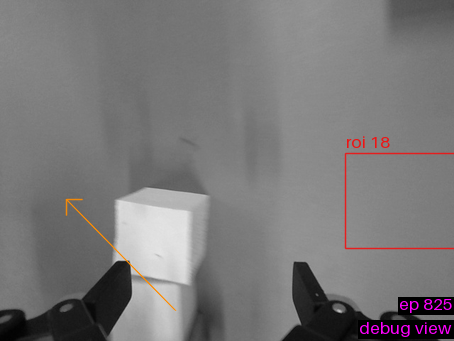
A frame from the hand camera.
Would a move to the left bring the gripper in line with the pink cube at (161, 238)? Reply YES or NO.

YES.

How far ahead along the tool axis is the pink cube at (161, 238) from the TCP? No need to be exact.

47 mm.

